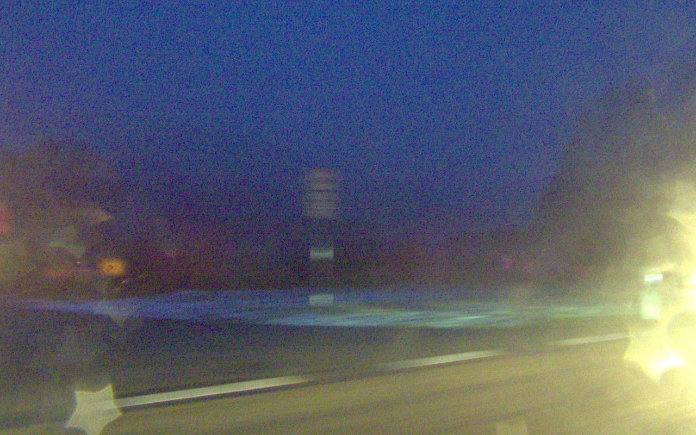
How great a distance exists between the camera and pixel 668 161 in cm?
3428

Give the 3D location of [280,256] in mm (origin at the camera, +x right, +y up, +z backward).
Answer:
(-2947, -1621, -23046)

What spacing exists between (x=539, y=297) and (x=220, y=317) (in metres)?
8.57

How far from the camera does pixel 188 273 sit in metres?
20.3

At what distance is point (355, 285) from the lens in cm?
2022

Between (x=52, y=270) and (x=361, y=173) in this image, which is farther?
(x=52, y=270)

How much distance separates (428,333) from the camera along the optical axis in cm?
807

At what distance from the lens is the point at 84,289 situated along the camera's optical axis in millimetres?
19345

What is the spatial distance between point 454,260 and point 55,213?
61.1ft

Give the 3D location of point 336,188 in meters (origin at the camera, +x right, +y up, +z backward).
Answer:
(-0.26, 0.63, -12.34)

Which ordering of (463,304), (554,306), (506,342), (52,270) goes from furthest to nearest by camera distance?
1. (52,270)
2. (463,304)
3. (554,306)
4. (506,342)

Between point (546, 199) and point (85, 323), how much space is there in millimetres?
60110

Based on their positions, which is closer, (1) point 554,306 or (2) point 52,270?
(1) point 554,306

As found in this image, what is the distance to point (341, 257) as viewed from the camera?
2483 cm

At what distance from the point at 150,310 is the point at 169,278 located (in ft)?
20.5

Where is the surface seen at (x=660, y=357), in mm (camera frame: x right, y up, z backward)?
(3860, -1665, -6666)

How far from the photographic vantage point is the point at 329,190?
40.3ft

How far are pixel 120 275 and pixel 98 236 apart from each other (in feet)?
6.82

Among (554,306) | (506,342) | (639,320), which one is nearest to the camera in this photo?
(506,342)

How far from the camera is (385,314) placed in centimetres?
1043

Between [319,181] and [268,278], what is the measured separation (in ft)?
32.8

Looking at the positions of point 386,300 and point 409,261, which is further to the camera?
point 409,261

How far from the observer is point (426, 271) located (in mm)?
26052
